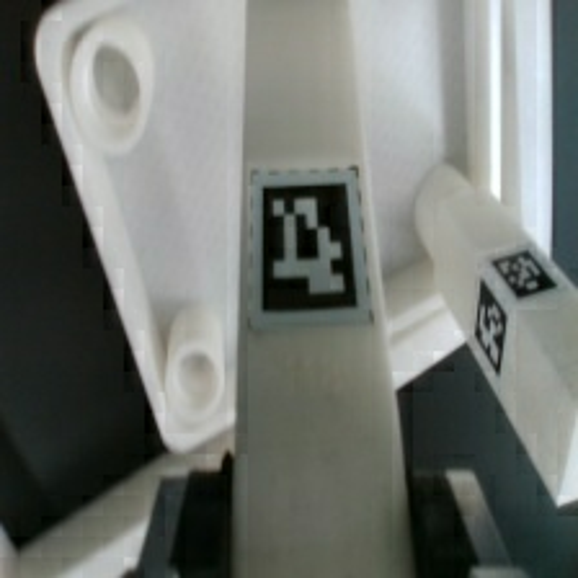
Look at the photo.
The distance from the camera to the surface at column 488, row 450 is 0.340 m.
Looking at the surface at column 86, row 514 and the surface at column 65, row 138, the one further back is the surface at column 86, row 514.
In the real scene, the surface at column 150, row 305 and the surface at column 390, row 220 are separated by 0.151 m, point to point.
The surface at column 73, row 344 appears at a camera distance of 0.246 m.
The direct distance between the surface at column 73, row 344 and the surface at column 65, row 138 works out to 0.083 m.
